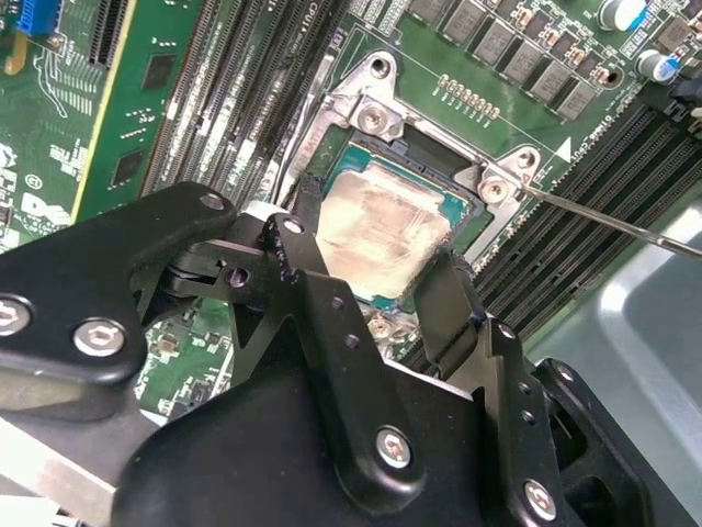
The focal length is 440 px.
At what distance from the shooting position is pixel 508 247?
16.0 centimetres

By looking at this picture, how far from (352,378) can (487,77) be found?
100 mm

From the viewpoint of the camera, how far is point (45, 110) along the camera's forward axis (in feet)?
0.43

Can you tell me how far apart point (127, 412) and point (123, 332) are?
11mm

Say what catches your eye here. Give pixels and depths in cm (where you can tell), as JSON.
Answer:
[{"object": "cpu", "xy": [378, 235], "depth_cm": 14.8}, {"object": "thin metal rod", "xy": [614, 225]}]

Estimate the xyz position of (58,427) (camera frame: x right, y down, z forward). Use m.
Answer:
(-0.038, 0.021, 0.056)

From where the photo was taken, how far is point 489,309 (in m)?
0.17

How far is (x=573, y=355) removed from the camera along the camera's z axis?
0.563 feet

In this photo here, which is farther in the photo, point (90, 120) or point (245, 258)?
point (90, 120)

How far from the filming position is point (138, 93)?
10.7cm

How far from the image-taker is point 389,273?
0.509 ft

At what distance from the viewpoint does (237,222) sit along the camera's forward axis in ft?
0.37

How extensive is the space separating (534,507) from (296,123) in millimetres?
113

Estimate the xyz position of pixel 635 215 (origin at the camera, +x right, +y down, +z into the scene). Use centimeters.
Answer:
(10.1, -1.6, 15.2)

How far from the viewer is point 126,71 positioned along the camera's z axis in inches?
3.84

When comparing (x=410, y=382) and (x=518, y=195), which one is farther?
(x=518, y=195)

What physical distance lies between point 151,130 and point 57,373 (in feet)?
0.30

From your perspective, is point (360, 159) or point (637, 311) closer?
point (360, 159)
